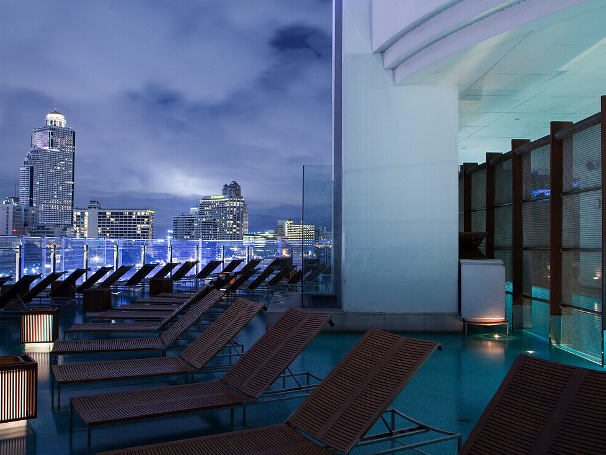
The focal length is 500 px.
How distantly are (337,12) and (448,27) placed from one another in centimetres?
313

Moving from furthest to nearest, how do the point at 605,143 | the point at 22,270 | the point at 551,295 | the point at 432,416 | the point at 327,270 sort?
the point at 22,270 → the point at 327,270 → the point at 551,295 → the point at 605,143 → the point at 432,416

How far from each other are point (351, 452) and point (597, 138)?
4567 mm

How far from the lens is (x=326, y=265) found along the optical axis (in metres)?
7.83

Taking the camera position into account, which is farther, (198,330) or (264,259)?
(264,259)

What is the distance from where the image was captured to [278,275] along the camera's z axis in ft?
37.9

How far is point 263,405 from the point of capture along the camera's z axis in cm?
402

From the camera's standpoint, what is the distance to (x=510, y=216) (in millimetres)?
8260

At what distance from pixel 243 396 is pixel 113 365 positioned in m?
1.44

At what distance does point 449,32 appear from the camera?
20.6ft

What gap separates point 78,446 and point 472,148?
11681 mm

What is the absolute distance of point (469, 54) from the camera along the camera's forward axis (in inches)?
249

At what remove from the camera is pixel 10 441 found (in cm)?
316

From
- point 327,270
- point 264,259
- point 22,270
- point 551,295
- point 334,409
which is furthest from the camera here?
point 264,259

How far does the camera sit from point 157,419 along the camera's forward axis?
3.32 metres

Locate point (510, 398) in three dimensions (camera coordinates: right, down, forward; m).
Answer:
(1.09, 0.90, 2.64)

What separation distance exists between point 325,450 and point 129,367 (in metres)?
2.32

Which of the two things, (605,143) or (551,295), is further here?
(551,295)

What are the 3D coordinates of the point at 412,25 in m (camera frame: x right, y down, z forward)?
(1.47, -2.70, 6.70)

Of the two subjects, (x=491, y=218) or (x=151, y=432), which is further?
(x=491, y=218)

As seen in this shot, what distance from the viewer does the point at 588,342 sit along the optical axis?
19.1 feet

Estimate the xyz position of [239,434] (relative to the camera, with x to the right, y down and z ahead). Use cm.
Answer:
(-38, 123, 296)

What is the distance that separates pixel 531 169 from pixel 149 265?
824 cm
